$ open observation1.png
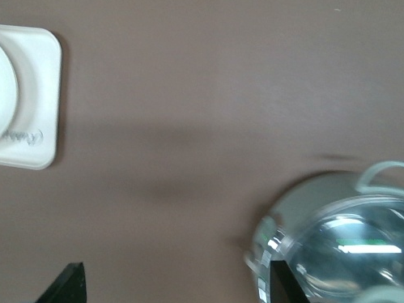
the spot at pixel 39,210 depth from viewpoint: 21 inches.
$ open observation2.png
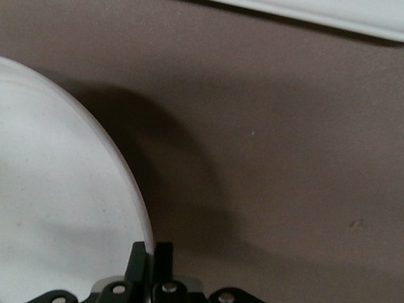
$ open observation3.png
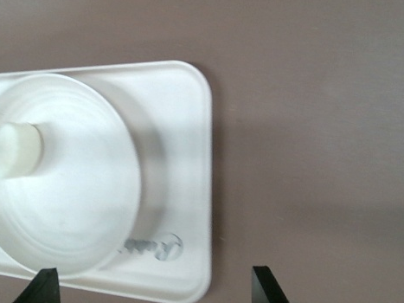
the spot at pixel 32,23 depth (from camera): 13 inches.
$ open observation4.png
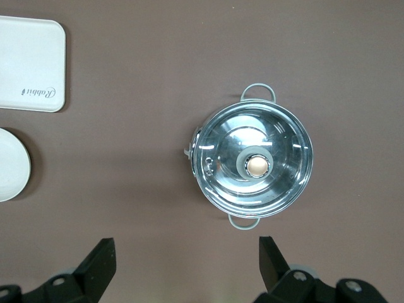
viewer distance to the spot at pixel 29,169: 25 inches.
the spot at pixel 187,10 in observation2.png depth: 7 inches.
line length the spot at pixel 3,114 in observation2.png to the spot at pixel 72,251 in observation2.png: 4 inches.
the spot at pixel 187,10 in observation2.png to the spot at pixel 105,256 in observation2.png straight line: 6 inches.
